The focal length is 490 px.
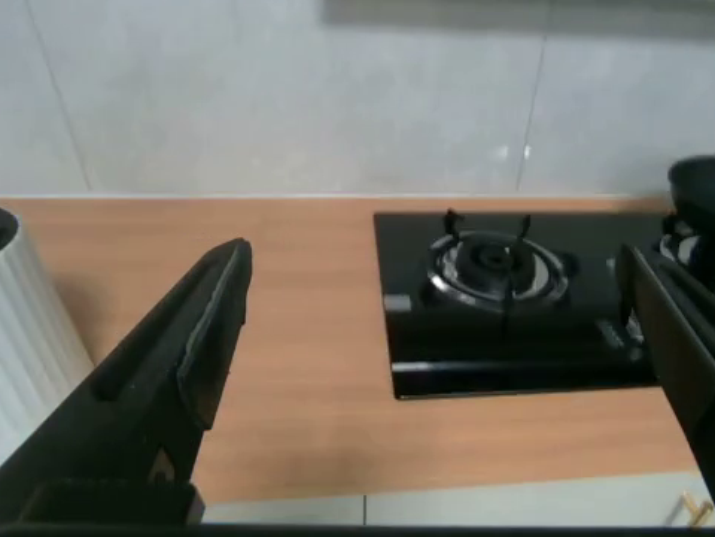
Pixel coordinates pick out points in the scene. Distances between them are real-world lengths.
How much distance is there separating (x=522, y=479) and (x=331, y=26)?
2.304 feet

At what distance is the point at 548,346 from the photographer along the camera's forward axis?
0.58m

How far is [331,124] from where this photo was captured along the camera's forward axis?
2.888 ft

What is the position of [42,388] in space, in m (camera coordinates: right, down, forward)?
(-0.289, 0.111, 0.475)

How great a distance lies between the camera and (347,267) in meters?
0.71

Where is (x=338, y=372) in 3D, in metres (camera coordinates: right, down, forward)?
(-0.020, 0.114, 0.546)

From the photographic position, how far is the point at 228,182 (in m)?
0.94

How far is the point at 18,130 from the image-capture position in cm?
87.0

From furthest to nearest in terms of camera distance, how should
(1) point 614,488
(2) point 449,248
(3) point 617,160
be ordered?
(3) point 617,160
(2) point 449,248
(1) point 614,488

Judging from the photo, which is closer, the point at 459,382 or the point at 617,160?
the point at 459,382

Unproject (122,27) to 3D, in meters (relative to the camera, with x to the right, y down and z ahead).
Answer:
(-0.357, -0.369, 0.776)

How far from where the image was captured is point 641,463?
1.498 ft

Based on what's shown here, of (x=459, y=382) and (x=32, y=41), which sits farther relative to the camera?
(x=32, y=41)

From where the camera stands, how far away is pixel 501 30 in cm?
79.3

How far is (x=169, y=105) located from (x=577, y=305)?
0.72 meters

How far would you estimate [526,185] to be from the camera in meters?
0.97

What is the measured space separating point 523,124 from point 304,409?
0.68m

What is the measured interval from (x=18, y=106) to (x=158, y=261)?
401mm

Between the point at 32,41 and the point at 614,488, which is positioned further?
the point at 32,41

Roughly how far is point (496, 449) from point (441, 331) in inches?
6.44

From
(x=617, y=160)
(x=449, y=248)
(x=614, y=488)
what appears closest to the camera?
(x=614, y=488)

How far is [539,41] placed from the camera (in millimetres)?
805

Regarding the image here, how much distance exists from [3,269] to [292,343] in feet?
0.91
